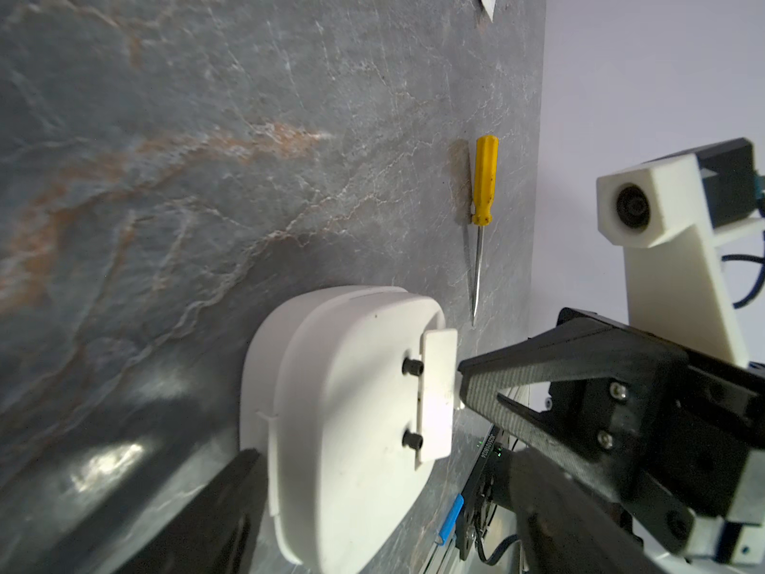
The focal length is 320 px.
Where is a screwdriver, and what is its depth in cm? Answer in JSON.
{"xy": [486, 144], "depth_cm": 25.9}
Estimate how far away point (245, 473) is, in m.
0.089
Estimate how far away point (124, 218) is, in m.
0.080
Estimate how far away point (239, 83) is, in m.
0.101
